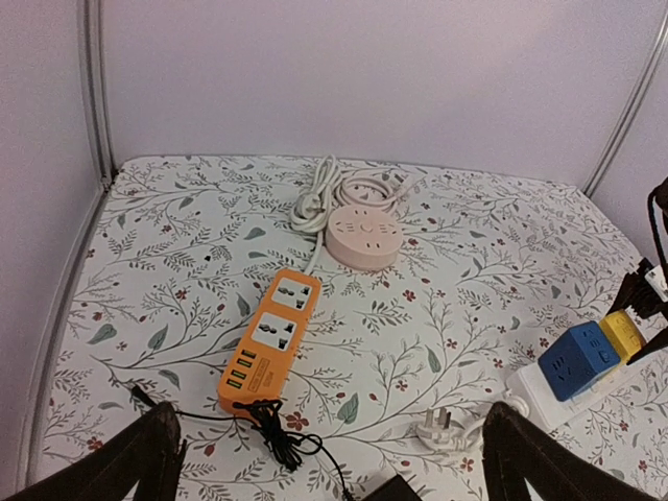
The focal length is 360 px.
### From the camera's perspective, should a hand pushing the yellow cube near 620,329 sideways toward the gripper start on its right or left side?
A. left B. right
B. right

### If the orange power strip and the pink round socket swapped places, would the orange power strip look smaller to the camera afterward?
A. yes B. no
A. yes

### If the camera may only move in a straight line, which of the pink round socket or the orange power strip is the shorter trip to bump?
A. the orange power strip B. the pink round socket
A. the orange power strip

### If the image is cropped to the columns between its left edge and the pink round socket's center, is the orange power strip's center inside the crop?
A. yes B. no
A. yes

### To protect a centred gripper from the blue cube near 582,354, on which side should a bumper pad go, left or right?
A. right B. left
A. right

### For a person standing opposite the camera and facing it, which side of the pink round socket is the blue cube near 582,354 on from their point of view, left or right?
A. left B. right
A. left

